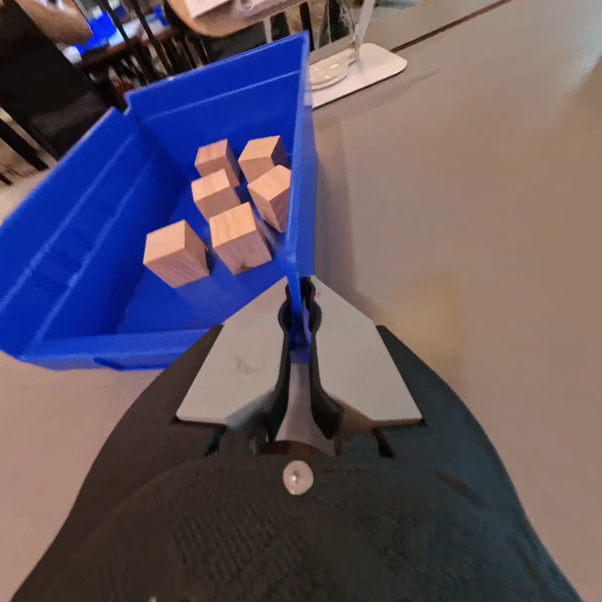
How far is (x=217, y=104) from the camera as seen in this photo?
10.56 inches

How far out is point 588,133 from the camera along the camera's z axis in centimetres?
22.1

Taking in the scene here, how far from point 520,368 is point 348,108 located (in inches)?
14.71

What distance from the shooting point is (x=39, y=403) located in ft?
0.709

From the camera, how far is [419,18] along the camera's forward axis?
0.459 metres

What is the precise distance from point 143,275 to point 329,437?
0.254m

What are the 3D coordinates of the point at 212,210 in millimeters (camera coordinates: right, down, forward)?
(-87, -89, 250)

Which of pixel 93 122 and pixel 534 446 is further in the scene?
pixel 93 122

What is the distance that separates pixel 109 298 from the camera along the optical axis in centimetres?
22.4

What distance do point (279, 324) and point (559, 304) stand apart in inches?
7.07

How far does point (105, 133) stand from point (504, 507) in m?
0.362

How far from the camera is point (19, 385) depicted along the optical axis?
0.232 m

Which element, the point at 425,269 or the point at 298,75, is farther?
the point at 298,75

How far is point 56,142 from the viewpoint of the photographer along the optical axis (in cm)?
156.9

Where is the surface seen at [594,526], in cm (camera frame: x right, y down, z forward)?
(12.6, 9.7, 10.8)

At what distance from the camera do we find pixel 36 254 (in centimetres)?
18.2

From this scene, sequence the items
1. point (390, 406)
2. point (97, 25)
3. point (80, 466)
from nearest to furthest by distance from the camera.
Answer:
point (390, 406) → point (80, 466) → point (97, 25)
